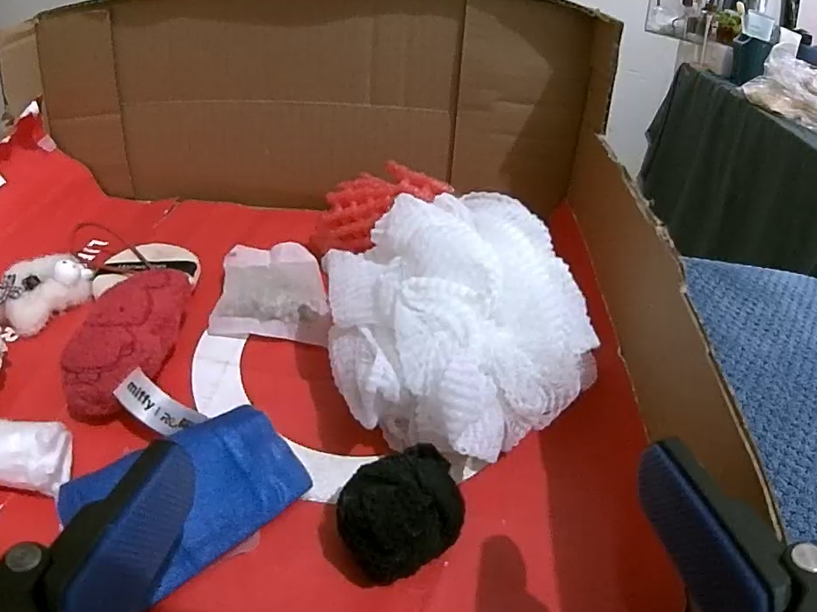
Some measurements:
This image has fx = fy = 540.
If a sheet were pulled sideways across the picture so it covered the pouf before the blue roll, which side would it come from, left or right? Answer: right
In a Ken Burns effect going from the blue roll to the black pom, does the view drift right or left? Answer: right
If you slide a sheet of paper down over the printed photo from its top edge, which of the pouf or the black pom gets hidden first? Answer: the pouf
